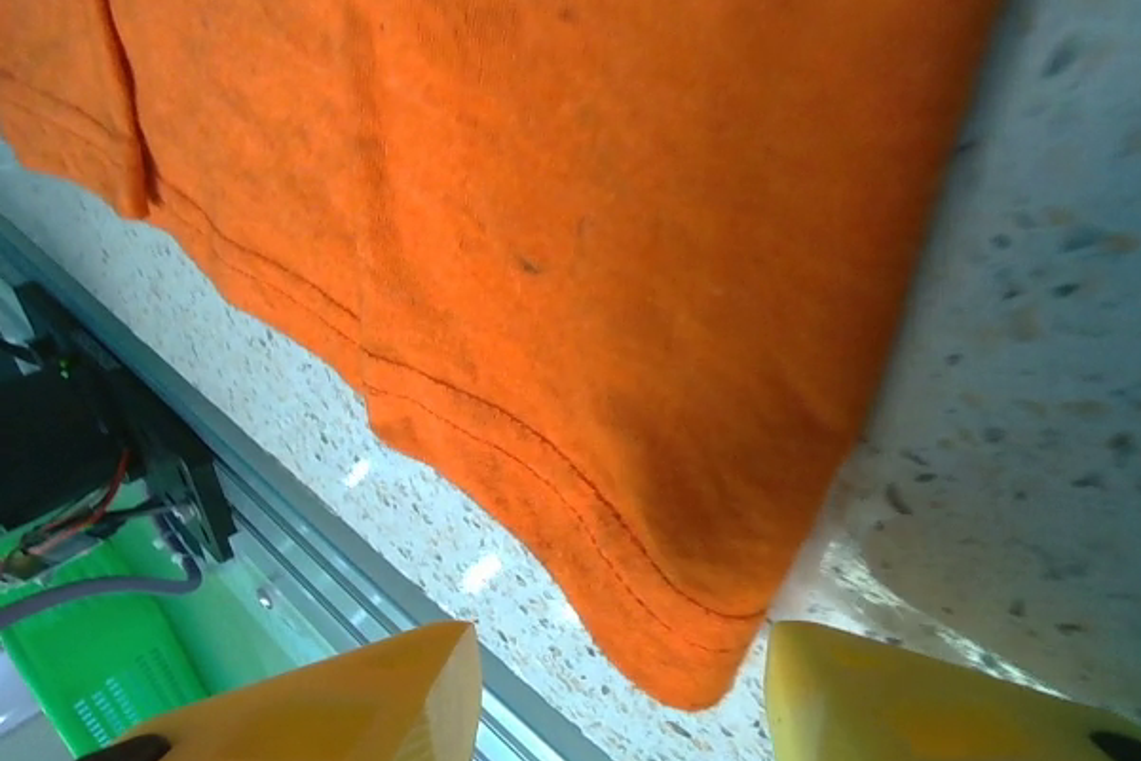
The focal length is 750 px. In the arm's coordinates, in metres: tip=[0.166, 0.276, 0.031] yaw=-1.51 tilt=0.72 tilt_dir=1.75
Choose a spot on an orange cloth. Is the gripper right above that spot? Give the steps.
Orange cloth: at (583, 183)
Spot straight below the gripper: (693, 585)
Error right in the picture ≈ -0.022 m
Error up in the picture ≈ 0.051 m
Picture right, in the arm's axes = (cos(yaw), sin(yaw)) = (cos(-1.51), sin(-1.51)) = (0.061, -0.998)
Picture up, in the arm's axes = (-sin(yaw), cos(yaw)) = (0.998, 0.061)
Move = error right × picture right + error up × picture up = -0.022 × (0.061, -0.998) + 0.051 × (0.998, 0.061) = (0.050, 0.025) m
New position = tip + move = (0.166, 0.276) + (0.050, 0.025) = (0.216, 0.301) m
Distance to move = √(0.050² + 0.025²) = 0.056 m
Lined up (within 0.02 m)? 0.056 ≥ 0.02, so no
